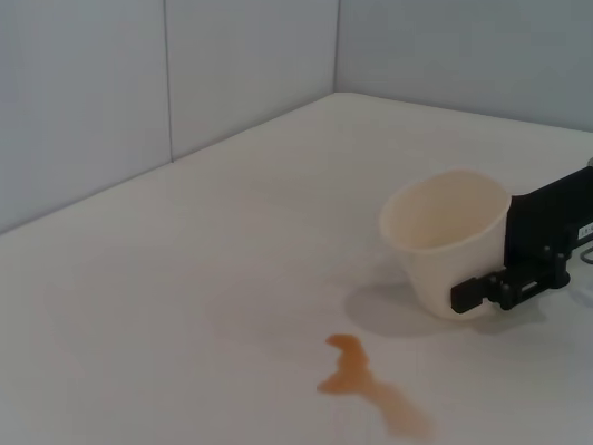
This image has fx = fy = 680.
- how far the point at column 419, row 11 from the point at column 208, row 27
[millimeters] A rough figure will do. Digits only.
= 329
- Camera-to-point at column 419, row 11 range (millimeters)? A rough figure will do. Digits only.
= 881
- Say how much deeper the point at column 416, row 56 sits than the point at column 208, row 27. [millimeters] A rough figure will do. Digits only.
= 227
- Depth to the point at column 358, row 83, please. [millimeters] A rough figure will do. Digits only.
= 957
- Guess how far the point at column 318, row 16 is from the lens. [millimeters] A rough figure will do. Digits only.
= 875
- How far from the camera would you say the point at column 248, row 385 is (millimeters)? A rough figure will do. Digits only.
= 381
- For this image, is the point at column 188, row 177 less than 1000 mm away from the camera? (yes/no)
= yes
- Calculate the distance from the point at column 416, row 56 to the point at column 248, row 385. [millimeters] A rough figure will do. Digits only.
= 639
